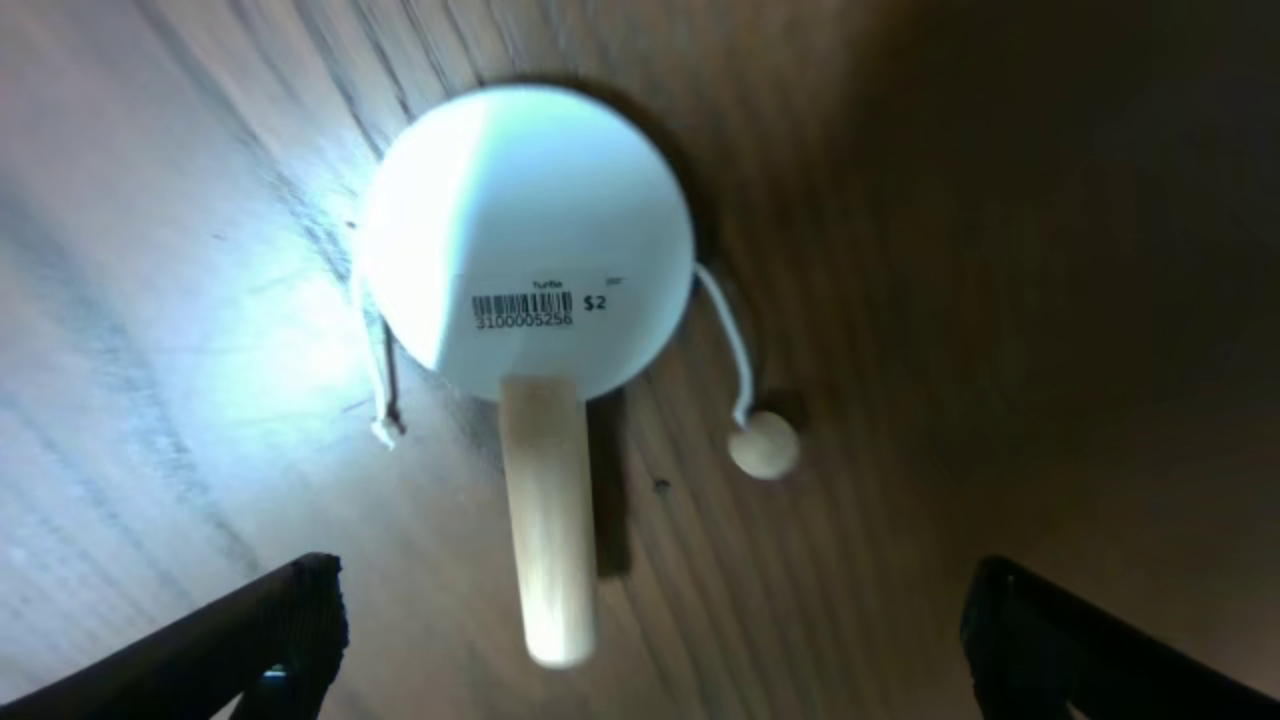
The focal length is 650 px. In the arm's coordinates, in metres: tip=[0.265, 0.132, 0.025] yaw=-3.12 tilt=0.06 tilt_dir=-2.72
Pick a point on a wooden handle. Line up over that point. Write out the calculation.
Wooden handle: pixel (545, 413)
Where the gripper would land: (628, 454)
Error right in the image ~ -0.015 m
Error up in the image ~ 0.017 m
Image right, in the arm's axes = (cos(yaw), sin(yaw)) = (cos(-3.12), sin(-3.12)) = (-1.000, -0.022)
Image up, in the arm's axes = (-sin(yaw), cos(yaw)) = (0.022, -1.000)
Move = error right * image right + error up * image up = -0.015 * (-1.000, -0.022) + 0.017 * (0.022, -1.000) = (0.015, -0.017) m
Goal = tip + move = (0.265, 0.132) + (0.015, -0.017) = (0.280, 0.115) m
Distance to move = sqrt(0.015**2 + (-0.017)**2) = 0.023 m
Lined up to begin with (within 0.02 m)? 0.023 >= 0.02, so no
